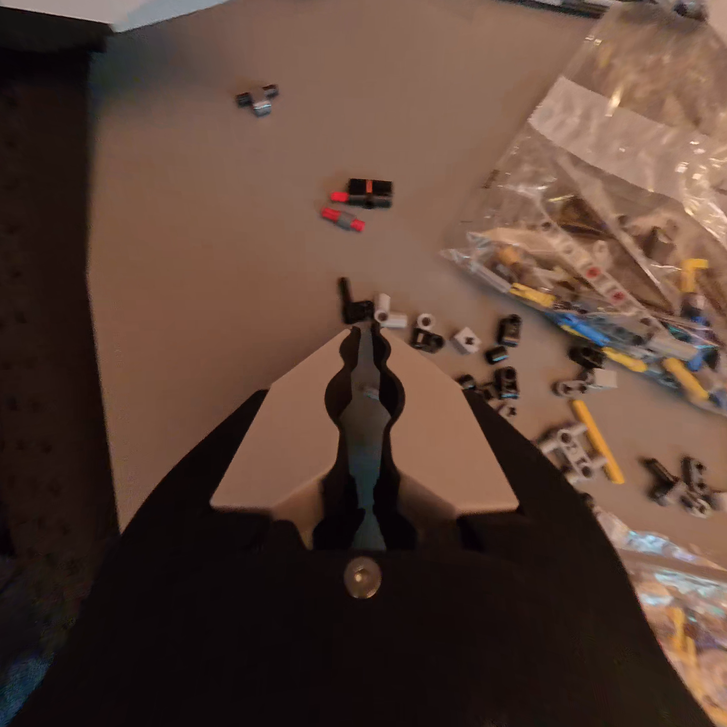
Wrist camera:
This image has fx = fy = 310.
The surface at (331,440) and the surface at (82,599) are 197 millimetres apart.
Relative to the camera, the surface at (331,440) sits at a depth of 78 millimetres.
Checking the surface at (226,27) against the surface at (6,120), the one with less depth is the surface at (6,120).
